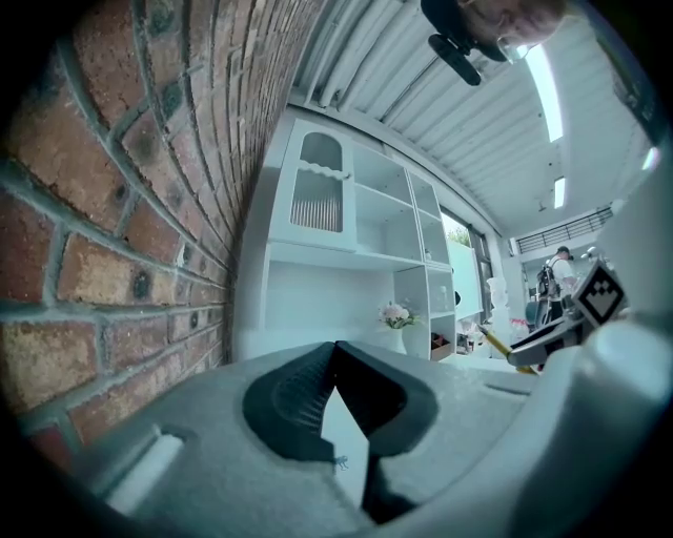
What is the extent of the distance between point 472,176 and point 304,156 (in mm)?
2868

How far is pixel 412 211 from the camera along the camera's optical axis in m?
0.787

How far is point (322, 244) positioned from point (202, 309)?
0.373 meters

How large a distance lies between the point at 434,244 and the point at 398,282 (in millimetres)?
364

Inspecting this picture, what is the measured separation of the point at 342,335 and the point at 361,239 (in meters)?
0.557

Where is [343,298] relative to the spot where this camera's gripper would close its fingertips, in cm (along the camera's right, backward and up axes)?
(3.2, -74.1, -13.1)

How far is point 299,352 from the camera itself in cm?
9.3

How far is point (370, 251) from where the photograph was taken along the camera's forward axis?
925 millimetres

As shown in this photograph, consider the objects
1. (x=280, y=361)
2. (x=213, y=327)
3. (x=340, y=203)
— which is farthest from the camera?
(x=340, y=203)

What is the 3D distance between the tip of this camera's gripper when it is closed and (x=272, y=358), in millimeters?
53

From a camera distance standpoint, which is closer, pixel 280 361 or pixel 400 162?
pixel 280 361

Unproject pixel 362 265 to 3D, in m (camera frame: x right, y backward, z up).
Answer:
(0.126, -0.752, -0.001)

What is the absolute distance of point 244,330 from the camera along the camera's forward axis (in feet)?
2.062

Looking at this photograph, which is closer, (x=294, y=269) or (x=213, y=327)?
(x=213, y=327)

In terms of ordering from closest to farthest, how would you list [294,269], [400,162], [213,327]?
[213,327] < [294,269] < [400,162]

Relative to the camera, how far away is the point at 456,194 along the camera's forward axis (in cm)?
206.5

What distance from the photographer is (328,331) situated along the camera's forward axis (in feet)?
2.571

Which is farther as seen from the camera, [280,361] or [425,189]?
[425,189]

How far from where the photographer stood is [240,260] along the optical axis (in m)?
0.679

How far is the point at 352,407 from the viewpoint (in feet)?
0.274

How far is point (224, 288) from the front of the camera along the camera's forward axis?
1.519ft

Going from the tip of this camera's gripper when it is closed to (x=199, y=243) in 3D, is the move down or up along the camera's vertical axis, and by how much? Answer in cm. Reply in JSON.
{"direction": "up", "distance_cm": 9.6}

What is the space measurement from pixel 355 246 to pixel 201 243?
17.61 inches

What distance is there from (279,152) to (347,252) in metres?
0.866

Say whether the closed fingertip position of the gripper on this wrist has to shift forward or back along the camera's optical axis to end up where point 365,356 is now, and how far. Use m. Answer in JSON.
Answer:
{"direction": "back", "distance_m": 0.025}

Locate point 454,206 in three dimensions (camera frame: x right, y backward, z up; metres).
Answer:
(2.062, -2.288, 1.021)

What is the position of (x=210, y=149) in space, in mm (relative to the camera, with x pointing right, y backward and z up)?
(-219, -198, 203)
